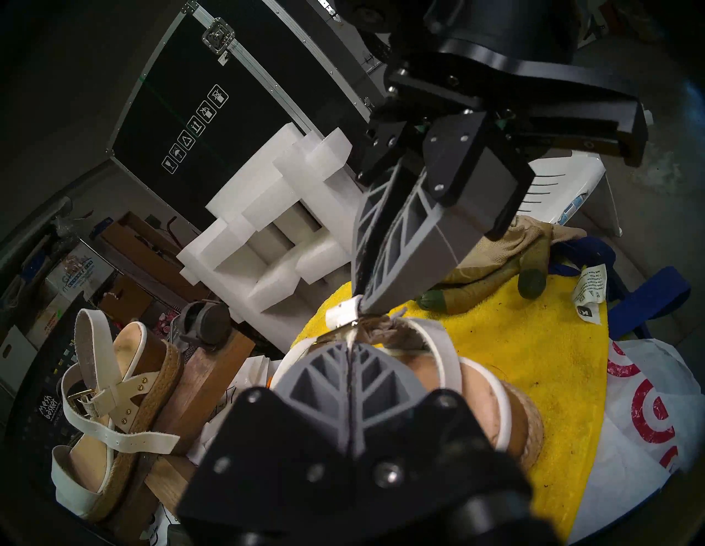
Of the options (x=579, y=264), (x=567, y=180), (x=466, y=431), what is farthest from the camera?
(x=567, y=180)

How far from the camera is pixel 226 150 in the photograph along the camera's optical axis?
1.062m

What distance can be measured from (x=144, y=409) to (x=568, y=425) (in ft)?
1.117

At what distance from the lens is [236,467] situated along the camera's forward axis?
0.053 m

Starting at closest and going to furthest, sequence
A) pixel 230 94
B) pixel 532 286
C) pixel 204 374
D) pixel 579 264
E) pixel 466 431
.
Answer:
pixel 466 431, pixel 532 286, pixel 579 264, pixel 204 374, pixel 230 94

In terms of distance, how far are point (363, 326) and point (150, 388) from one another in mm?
248

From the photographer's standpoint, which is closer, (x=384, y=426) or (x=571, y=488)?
(x=384, y=426)

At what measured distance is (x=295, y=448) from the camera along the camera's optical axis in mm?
59

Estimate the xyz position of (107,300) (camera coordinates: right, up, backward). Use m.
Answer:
(-1.649, -0.199, -1.567)

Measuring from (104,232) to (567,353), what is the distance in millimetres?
2971

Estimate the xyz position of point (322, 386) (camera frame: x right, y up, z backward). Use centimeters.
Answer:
(-0.9, -3.8, -8.5)

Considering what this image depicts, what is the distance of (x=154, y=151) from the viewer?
3.549 feet

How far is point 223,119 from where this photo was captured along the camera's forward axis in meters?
0.983

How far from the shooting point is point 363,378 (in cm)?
9.0

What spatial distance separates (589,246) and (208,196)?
4.527 ft

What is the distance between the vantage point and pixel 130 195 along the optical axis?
96.82 inches

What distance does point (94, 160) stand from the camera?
2.208 metres

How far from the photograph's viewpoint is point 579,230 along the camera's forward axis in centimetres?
23.7

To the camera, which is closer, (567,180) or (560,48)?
(560,48)

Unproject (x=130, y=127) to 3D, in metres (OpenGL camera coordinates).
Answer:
(-0.987, 0.639, -1.003)

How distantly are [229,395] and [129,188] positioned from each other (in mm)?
3226

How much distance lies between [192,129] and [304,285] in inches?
32.83

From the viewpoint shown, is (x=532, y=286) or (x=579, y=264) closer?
(x=532, y=286)
